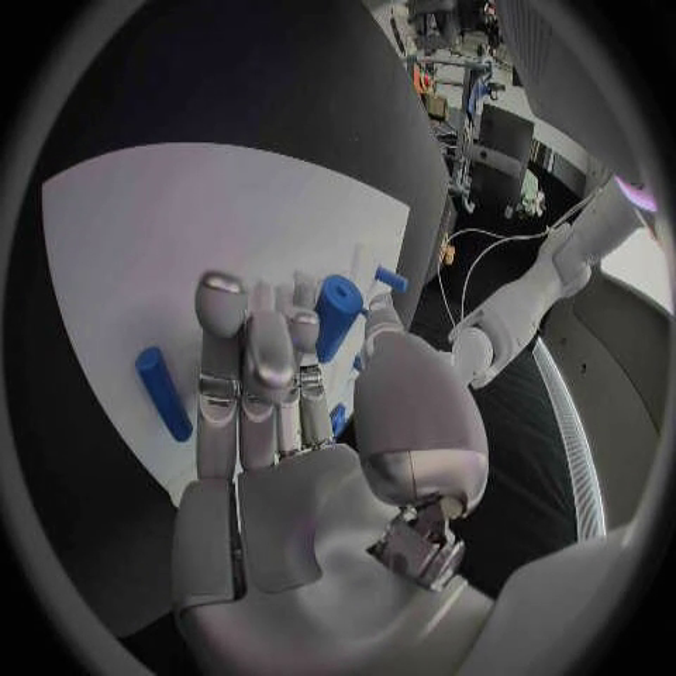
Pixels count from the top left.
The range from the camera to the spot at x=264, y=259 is 4.5in.
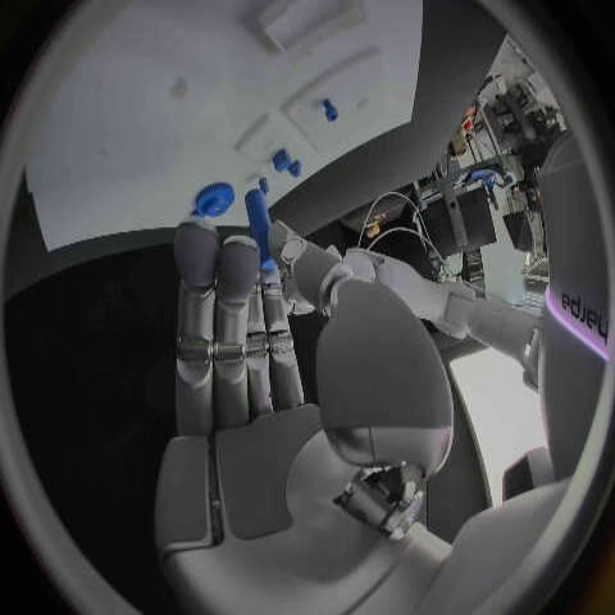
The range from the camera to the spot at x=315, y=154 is 9.0in.
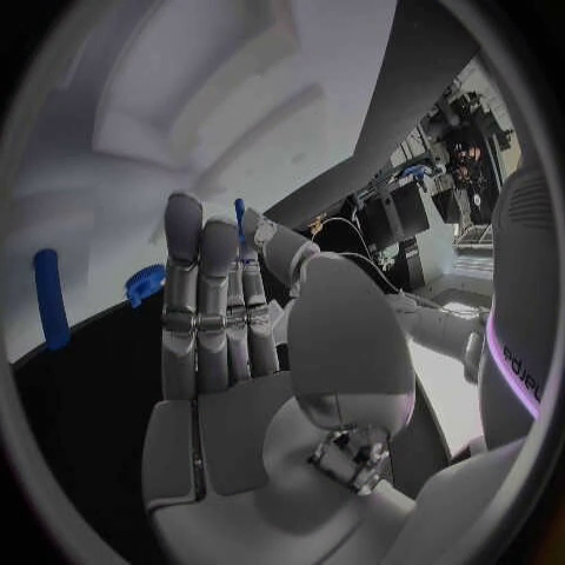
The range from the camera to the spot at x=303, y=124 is 3.8in.
